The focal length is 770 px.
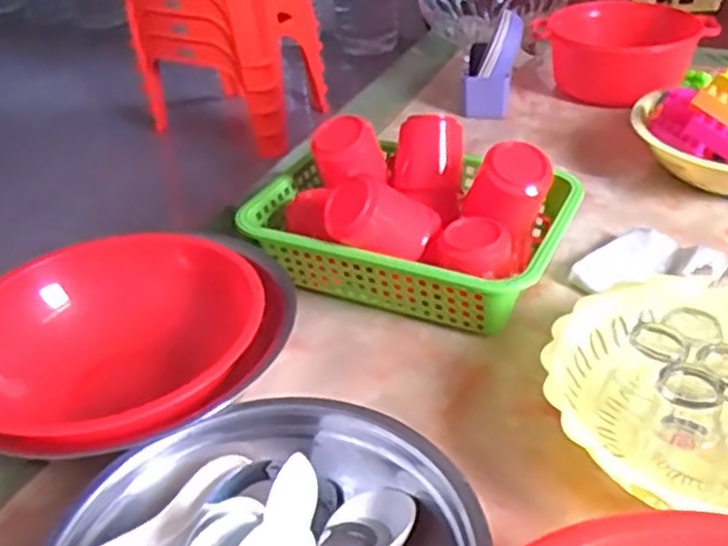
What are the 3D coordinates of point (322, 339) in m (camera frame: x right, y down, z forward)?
(-0.038, 0.062, 0.721)

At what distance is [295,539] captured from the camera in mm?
478

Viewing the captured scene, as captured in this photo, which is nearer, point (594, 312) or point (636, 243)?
point (594, 312)

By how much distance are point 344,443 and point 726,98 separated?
592mm

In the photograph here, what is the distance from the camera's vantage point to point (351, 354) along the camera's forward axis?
69.9cm

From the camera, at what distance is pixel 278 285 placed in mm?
658

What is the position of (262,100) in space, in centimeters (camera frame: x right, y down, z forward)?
(-27.8, -47.0, 210.5)

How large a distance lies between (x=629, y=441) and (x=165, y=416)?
0.35 metres

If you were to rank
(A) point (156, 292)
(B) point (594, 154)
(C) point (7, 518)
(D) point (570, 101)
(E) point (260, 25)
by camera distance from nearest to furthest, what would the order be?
(C) point (7, 518) → (A) point (156, 292) → (B) point (594, 154) → (D) point (570, 101) → (E) point (260, 25)

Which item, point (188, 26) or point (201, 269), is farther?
point (188, 26)

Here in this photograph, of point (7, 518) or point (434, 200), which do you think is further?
point (434, 200)

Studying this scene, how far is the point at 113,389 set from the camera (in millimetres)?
688

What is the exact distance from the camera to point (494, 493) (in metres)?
0.56

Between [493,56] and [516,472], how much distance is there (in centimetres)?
65.6

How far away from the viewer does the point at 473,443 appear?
0.60 m

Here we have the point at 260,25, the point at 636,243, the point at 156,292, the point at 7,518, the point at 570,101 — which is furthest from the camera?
the point at 260,25

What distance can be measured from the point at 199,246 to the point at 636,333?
1.227 feet

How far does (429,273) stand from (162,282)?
23.5cm

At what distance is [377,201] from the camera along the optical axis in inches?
26.91

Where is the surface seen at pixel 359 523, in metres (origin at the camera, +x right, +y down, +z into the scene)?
(-0.003, 0.171, 0.524)

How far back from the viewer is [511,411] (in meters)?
0.62

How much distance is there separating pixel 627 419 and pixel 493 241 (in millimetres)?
190

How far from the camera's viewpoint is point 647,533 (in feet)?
1.40
